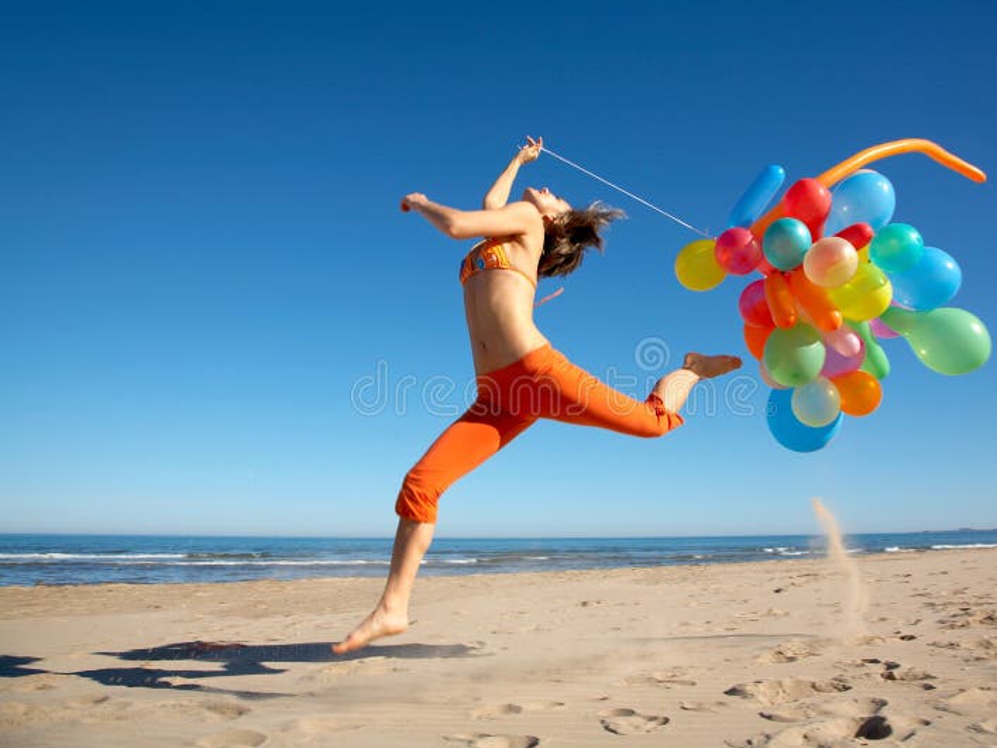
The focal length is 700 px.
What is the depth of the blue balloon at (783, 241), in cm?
372.3
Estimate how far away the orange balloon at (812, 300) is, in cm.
375.6
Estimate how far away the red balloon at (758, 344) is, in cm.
429.7
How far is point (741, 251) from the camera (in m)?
3.990
